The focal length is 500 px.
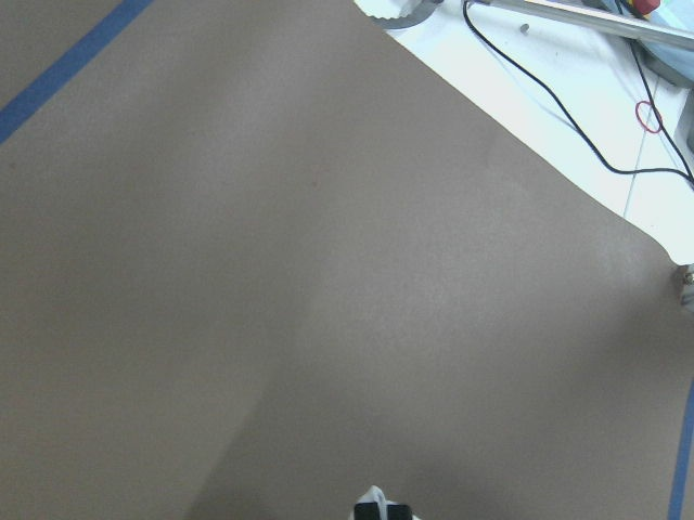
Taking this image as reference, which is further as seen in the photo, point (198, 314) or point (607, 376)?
point (607, 376)

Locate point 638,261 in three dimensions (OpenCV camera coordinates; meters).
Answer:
(0.187, -0.001, 0.324)

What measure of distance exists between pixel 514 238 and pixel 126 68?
0.22 meters

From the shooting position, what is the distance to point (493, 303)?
0.27 metres

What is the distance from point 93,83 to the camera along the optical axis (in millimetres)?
219

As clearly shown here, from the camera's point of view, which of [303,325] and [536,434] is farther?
[536,434]

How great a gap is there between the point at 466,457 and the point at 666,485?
137 mm

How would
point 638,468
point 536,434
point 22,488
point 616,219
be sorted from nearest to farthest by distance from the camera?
point 22,488 → point 536,434 → point 638,468 → point 616,219

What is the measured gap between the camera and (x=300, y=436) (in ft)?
0.70

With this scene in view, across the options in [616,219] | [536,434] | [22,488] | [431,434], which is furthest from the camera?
[616,219]

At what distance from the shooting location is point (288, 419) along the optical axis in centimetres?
21.4

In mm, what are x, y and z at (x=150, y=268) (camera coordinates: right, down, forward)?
(-82, 2, 209)

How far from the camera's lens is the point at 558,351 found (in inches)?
11.03

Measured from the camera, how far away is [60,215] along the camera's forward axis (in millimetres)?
201

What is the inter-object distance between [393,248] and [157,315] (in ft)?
0.38

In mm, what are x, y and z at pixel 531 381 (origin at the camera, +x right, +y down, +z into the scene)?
(98, 63, 268)

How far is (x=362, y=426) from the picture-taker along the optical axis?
0.739 ft

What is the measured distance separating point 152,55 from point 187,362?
0.14m

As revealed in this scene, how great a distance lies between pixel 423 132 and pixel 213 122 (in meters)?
0.12

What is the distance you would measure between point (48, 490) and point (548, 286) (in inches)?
10.12

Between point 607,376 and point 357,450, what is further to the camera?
point 607,376

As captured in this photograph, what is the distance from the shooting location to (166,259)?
0.21 meters

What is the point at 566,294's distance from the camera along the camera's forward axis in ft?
0.96
